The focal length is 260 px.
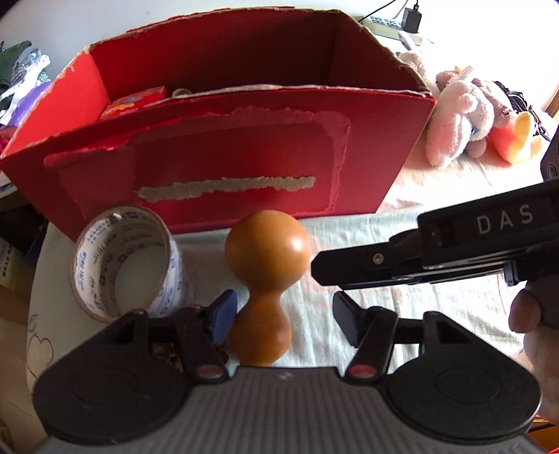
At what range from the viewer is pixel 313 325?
18.3 centimetres

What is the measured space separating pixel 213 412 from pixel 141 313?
0.055 m

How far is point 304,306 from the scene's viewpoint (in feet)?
0.624

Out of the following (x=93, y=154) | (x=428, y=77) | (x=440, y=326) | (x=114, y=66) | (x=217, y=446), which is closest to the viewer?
(x=217, y=446)

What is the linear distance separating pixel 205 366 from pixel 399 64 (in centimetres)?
19.4

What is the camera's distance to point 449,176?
0.267 meters

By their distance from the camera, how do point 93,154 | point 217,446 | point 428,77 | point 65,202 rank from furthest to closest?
point 428,77, point 65,202, point 93,154, point 217,446

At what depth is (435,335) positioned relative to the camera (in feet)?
0.230

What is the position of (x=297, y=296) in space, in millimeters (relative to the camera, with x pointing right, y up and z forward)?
(8, -47, 194)

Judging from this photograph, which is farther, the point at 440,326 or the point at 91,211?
the point at 91,211

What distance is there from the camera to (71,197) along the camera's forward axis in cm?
14.5

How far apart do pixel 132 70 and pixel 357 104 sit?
27.5 cm

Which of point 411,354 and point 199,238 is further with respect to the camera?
point 199,238

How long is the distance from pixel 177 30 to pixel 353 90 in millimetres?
227

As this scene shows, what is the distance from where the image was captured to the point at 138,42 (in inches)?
7.65

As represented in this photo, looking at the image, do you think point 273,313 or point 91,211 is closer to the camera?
point 273,313

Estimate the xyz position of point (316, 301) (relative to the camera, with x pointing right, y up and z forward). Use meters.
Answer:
(0.022, -0.051, 0.192)

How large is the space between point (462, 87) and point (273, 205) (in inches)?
10.58

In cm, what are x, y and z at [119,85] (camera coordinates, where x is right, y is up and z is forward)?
(-21.0, 18.5, 23.6)

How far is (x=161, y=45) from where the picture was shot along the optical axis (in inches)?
8.22

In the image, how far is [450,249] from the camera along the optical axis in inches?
2.77

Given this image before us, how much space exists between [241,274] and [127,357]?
0.283ft

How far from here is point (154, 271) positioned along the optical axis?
19.2 cm
